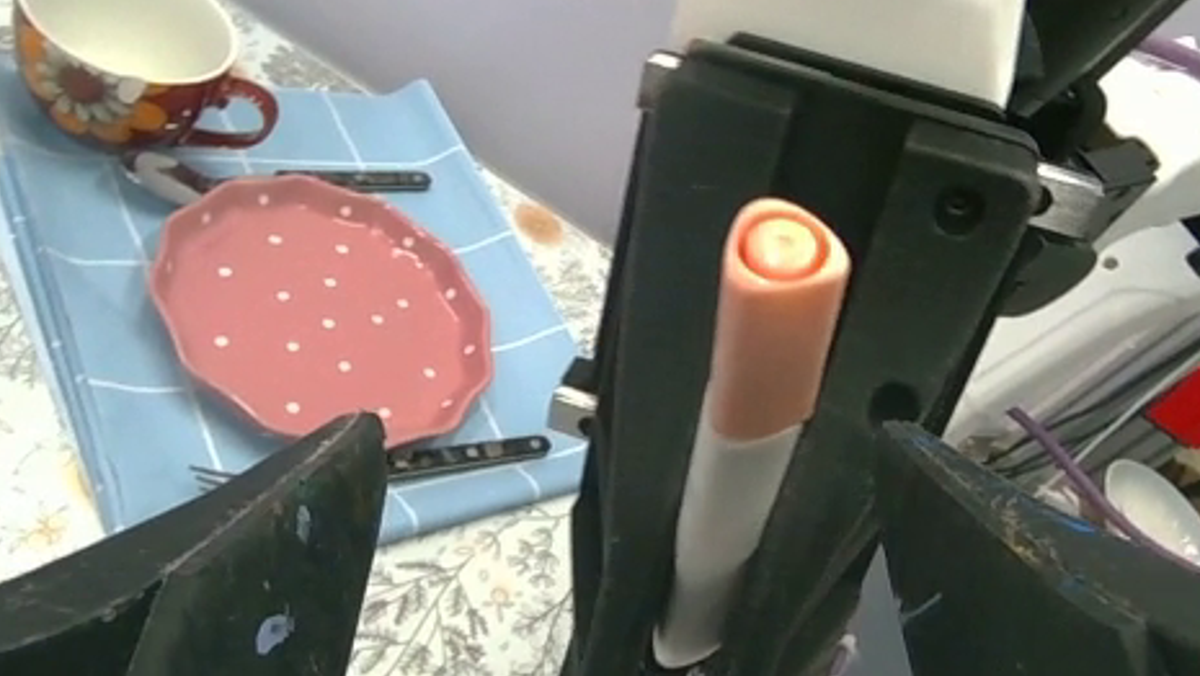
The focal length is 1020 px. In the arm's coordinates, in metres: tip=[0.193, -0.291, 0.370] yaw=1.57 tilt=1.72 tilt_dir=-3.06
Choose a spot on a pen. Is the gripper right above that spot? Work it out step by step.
Pen: at (785, 272)
Spot straight below the gripper: below the picture
Offset right in the picture: about -0.010 m
Offset up in the picture: about -0.021 m (as if seen from straight overhead; perspective puts the point's pixel above the landing spot)
Picture right, in the arm's axes = (cos(yaw), sin(yaw)) = (cos(1.57), sin(1.57)) = (0.001, 1.000)
Picture up, in the arm's axes = (-sin(yaw), cos(yaw)) = (-1.000, 0.001)
Move = offset right * picture right + offset up * picture up = -0.010 * (0.001, 1.000) + (-0.021) * (-1.000, 0.001) = (0.021, -0.010) m
Target = tip + move = (0.193, -0.291) + (0.021, -0.010) = (0.214, -0.301) m
Distance to move = sqrt(0.021^2 + (-0.010)^2) = 0.023 m
Lined up (within 0.02 m)? 0.023 >= 0.02, so no
